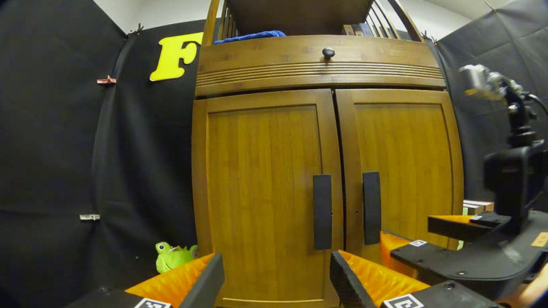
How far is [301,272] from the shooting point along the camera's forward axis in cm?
38.5

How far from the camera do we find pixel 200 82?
443mm

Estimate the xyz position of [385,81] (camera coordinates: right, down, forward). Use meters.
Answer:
(0.243, -0.179, 0.410)

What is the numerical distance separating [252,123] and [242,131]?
0.025 meters

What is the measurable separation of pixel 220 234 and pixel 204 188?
110 mm

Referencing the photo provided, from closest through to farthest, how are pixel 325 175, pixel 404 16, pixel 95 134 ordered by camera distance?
pixel 325 175
pixel 404 16
pixel 95 134

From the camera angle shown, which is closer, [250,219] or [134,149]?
[250,219]

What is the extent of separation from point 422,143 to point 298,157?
0.268m

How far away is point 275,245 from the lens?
39.5cm

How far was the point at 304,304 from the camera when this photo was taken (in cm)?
37.6

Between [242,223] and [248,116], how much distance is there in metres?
0.238

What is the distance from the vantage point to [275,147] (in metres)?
0.415

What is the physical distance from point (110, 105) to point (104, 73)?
20.4 centimetres

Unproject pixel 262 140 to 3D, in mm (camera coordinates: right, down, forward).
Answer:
(-22, -28, 418)

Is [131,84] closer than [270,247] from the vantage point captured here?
No

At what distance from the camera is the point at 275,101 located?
0.421m

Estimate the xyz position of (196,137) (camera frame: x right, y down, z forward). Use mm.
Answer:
(-155, -37, 420)

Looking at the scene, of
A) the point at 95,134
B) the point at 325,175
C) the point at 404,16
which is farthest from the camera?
the point at 95,134

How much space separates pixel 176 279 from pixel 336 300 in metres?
0.442

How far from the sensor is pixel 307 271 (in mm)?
384

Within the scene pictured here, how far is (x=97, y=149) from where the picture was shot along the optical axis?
0.779m

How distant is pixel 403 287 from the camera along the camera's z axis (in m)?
0.076

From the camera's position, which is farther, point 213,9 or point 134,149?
point 134,149
